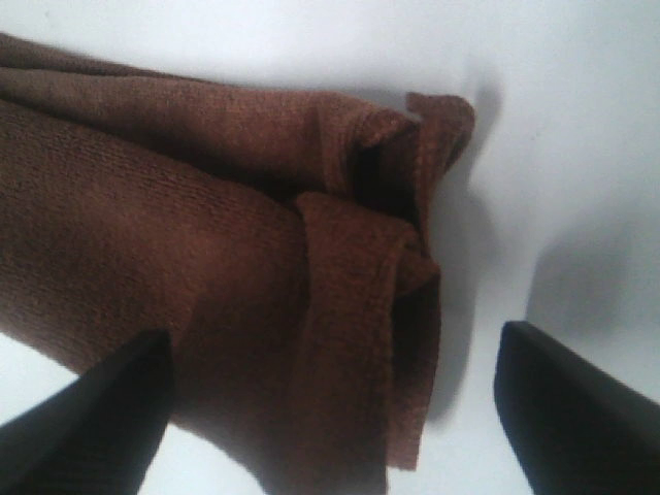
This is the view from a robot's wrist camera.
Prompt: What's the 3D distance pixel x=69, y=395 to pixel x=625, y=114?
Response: Approximately 4.9 inches.

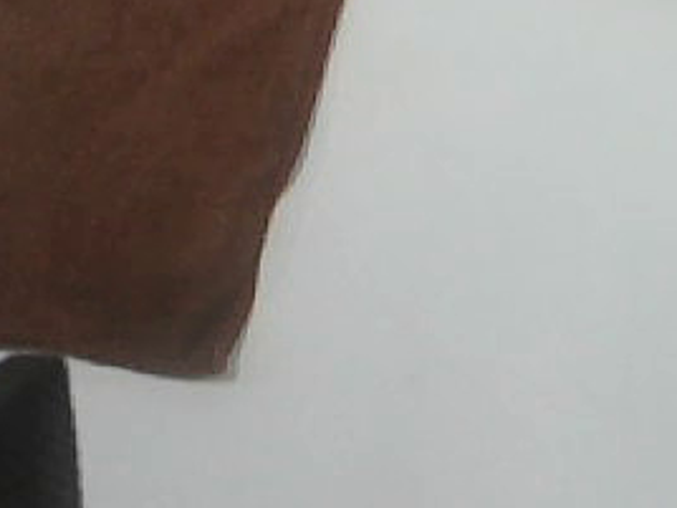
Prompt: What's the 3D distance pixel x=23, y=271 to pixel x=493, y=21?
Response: Approximately 7.2 inches.

